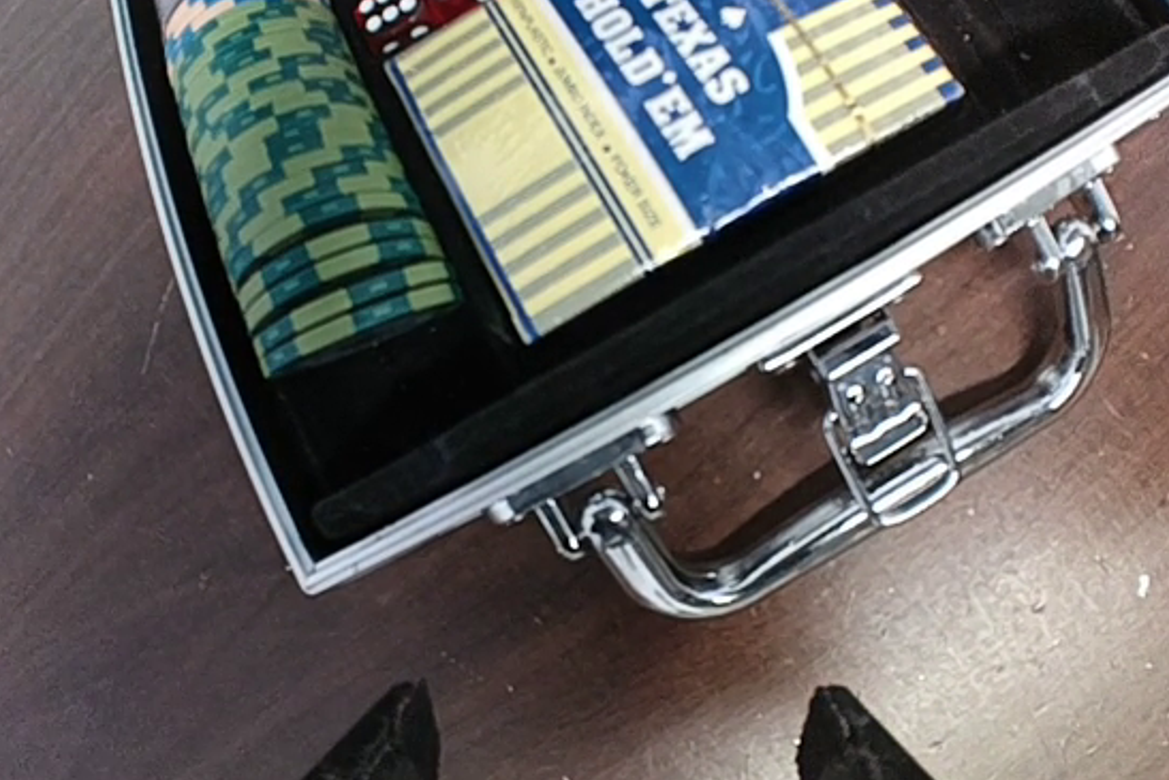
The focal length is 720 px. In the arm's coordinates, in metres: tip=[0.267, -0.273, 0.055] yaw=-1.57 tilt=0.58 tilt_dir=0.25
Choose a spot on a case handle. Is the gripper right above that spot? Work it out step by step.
Case handle: at (898, 454)
Where the gripper would land: (652, 644)
Gap right in the image ~ 0.045 m
Gap up in the image ~ 0.039 m
Image right, in the arm's axes = (cos(yaw), sin(yaw)) = (cos(-1.57), sin(-1.57)) = (0.001, -1.000)
Image up, in the arm's axes = (-sin(yaw), cos(yaw)) = (1.000, 0.001)
Move = gap right * image right + gap up * image up = 0.045 * (0.001, -1.000) + 0.039 * (1.000, 0.001) = (0.039, -0.045) m
Target = tip + move = (0.267, -0.273) + (0.039, -0.045) = (0.306, -0.318) m
Length of the move = sqrt(0.039**2 + (-0.045)**2) = 0.060 m
Lined up (within 0.02 m)? 0.060 >= 0.02, so no
